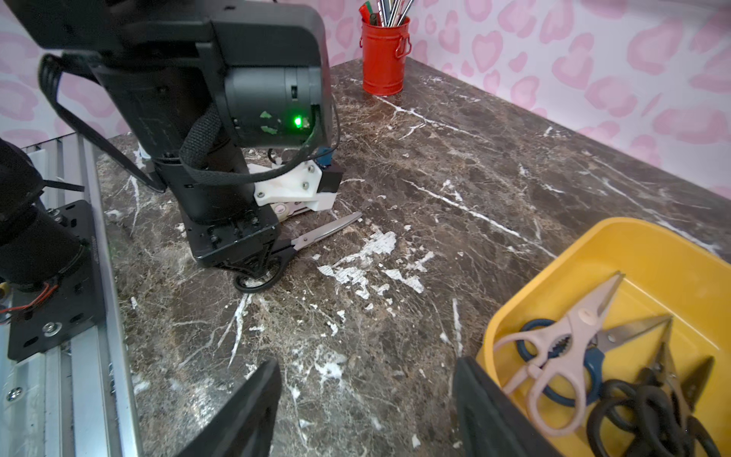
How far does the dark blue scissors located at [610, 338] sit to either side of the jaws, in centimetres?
23.2 cm right
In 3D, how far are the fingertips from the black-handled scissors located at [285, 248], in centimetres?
approx. 23.2 cm
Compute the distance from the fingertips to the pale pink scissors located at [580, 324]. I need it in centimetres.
approx. 24.7 cm
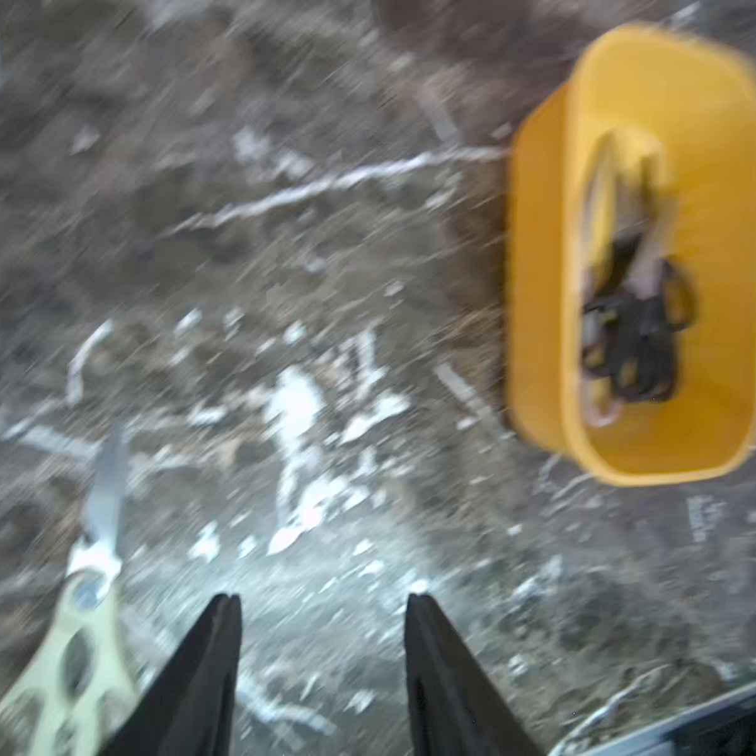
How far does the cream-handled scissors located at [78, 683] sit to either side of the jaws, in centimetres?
12.8 cm left
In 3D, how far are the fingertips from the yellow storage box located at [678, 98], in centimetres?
approx. 38.2 cm
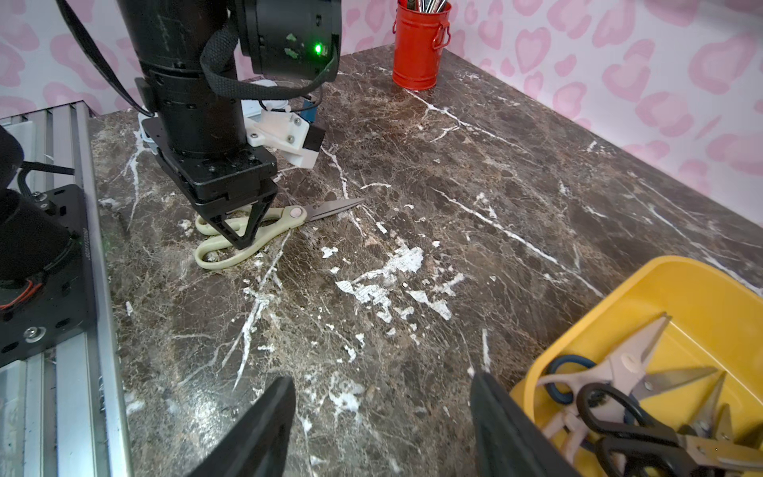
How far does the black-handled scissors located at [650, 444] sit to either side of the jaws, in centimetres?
18.3 cm right
